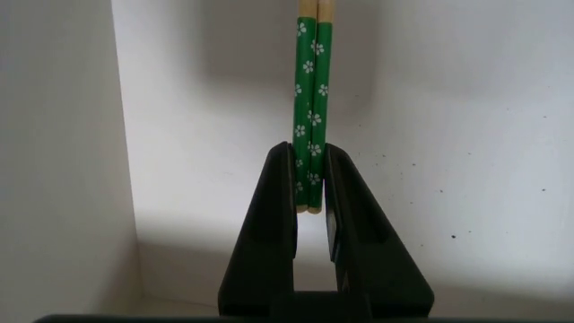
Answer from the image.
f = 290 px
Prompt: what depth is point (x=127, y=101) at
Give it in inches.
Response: 7.1 in.

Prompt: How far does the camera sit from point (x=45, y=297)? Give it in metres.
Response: 0.149 m.

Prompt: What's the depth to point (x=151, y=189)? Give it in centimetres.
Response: 20.1 cm.

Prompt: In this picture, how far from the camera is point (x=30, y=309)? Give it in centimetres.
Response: 14.2 cm.

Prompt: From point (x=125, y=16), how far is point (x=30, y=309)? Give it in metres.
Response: 0.155 m.

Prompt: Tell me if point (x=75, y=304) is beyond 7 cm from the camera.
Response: Yes.

